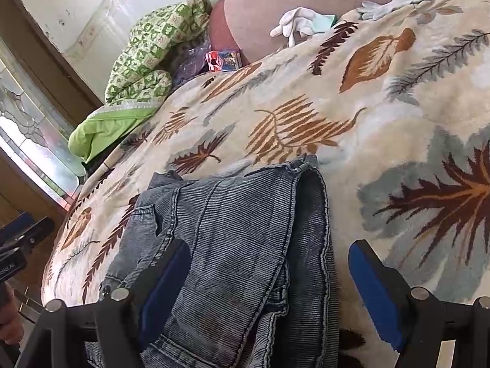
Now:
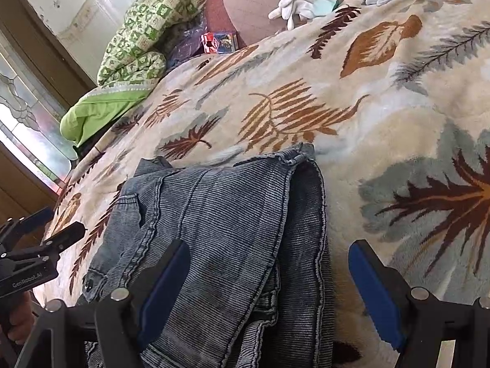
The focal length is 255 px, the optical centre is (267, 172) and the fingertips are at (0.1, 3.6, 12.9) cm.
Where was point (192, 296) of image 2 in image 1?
[209, 292]
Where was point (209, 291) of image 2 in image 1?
[224, 288]
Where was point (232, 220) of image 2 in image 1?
[245, 224]
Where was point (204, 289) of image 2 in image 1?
[220, 286]
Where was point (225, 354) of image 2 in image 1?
[240, 343]
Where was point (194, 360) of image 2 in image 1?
[211, 351]
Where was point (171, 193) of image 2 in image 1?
[188, 201]
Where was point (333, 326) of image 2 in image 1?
[339, 314]
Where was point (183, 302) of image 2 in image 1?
[201, 298]
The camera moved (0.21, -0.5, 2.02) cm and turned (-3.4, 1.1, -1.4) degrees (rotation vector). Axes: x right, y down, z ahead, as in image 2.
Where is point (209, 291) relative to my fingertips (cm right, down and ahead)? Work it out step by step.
Match in image 1: (224, 288)
Lens distortion: significant, but it mostly cancels in the depth
Corrected for the turn = (224, 288) rotated by (3.4, -1.1, 1.4) degrees = (217, 269)
Disparity in y = 269 - 291 = -22 px
Pixels from centre = 269 - 172 = 97 px
Depth = (focal length · move down - pixels from centre · move ahead) / disparity = (255 · (-0.5) - 97 · 2.02) / (-22) = (-127.5 - 195.94) / (-22) = -323.44 / (-22) = 14.7 cm
Right of the camera ≈ -3.7 cm
Down from the camera ≈ 7.6 cm
From the fingertips = (right, down, depth) - fingertips = (-3.7, 7.6, 14.7) - (0.1, 3.6, 12.9) = (-3.8, 4.0, 1.8) cm
Between the fingers? no
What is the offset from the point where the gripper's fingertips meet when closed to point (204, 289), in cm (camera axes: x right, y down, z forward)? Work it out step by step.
Match in image 1: (220, 286)
Lens distortion: significant, but it mostly cancels in the depth
Corrected for the turn = (220, 286) rotated by (3.4, -1.1, 1.4) degrees = (214, 267)
Disparity in y = 267 - 289 = -22 px
Pixels from centre = 267 - 172 = 95 px
Depth = (focal length · move down - pixels from centre · move ahead) / disparity = (255 · (-0.5) - 95 · 2.02) / (-22) = (-127.5 - 191.9) / (-22) = -319.4 / (-22) = 14.5 cm
Right of the camera ≈ -3.9 cm
Down from the camera ≈ 7.4 cm
From the fingertips = (right, down, depth) - fingertips = (-3.9, 7.4, 14.5) - (0.1, 3.6, 12.9) = (-4.0, 3.8, 1.6) cm
Between the fingers? no
